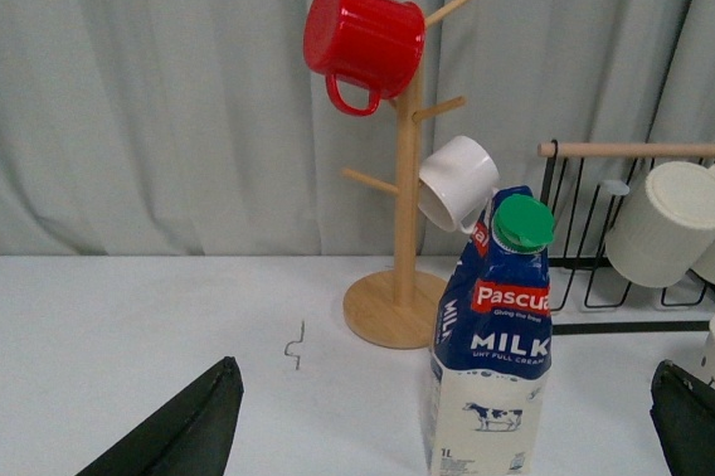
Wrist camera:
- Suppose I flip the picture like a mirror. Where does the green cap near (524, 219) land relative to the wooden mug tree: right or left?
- left
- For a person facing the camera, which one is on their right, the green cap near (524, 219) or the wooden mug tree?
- the wooden mug tree
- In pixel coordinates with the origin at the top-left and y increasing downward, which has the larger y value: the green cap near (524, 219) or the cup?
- the green cap
